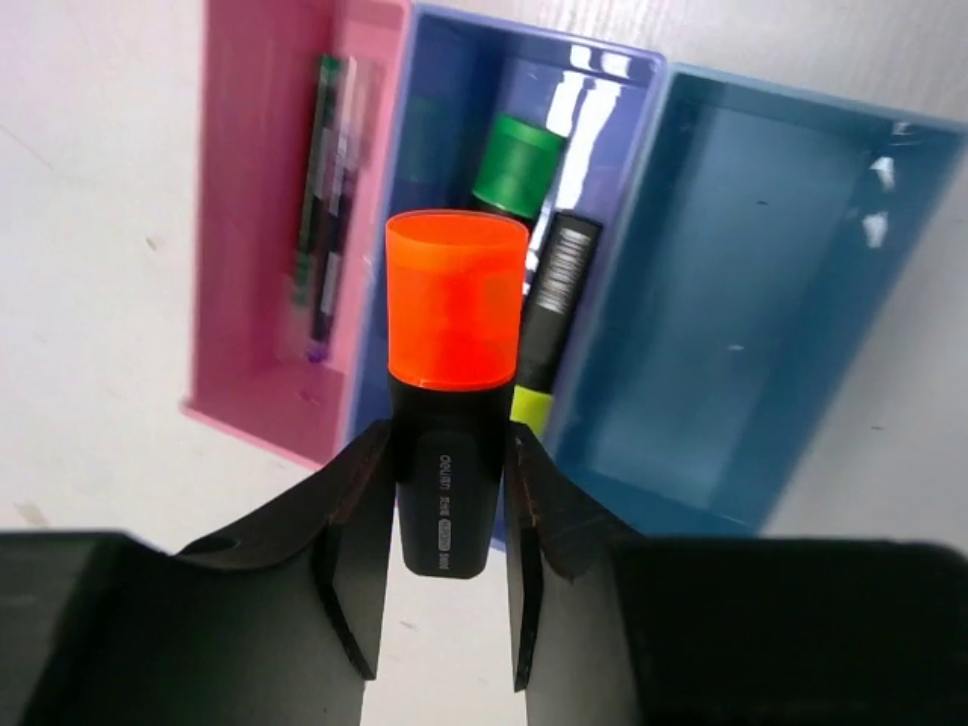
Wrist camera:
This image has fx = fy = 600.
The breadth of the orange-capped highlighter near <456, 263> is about 2.5 centimetres.
